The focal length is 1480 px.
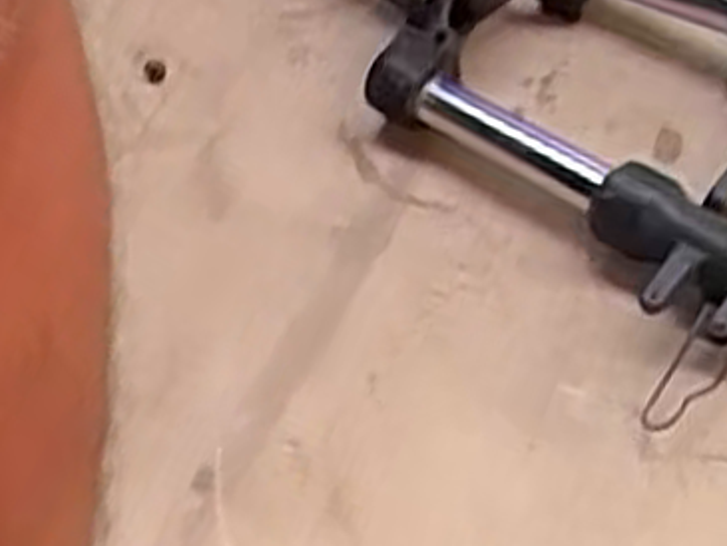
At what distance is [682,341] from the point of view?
0.689 meters

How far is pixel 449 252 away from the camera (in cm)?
74.1

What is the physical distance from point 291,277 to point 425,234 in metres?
0.071

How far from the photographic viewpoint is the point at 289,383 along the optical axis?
713 millimetres

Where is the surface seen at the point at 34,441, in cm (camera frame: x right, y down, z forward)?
(-6.7, 3.4, 30.8)

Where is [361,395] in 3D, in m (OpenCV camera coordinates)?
(-0.001, 0.058, 0.701)

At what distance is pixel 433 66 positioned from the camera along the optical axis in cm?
77.1

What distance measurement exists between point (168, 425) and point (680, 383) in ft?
0.791

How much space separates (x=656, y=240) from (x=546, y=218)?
0.063 metres

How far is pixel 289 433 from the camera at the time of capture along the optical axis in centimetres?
69.3

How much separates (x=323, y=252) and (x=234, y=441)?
11.7 centimetres

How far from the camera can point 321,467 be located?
677 mm

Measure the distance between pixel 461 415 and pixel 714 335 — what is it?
12.2 centimetres

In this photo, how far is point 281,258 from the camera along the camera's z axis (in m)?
0.763

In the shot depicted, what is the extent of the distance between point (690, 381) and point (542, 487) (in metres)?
0.087

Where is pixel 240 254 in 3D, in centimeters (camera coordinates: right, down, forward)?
(-6.4, -1.0, 77.4)

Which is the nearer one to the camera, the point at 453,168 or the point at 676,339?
the point at 676,339

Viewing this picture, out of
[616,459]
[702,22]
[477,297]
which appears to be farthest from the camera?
[702,22]

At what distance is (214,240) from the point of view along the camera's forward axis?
2.565ft

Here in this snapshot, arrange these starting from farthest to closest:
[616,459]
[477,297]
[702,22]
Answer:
[702,22]
[477,297]
[616,459]

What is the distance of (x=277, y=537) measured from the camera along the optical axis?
65.7cm

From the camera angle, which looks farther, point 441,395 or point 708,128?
point 708,128

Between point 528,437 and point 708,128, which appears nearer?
point 528,437
